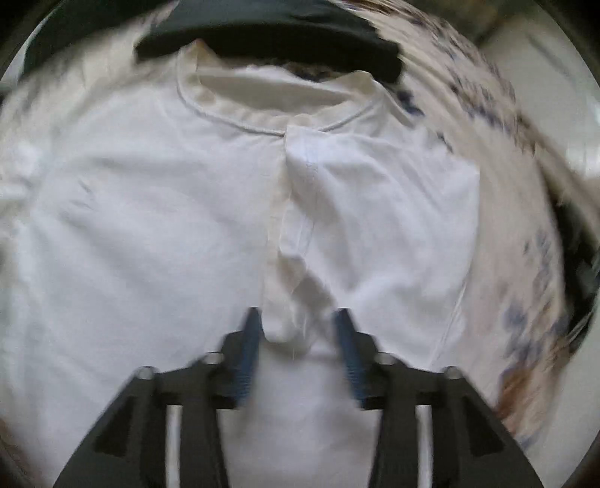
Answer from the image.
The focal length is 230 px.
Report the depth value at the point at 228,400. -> 6.2 cm
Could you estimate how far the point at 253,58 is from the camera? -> 17.8 cm
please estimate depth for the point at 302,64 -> 18.7 cm
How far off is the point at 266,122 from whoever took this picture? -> 15.5 cm
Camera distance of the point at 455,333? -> 13.8 cm
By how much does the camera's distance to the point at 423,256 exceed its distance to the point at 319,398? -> 3.0 cm
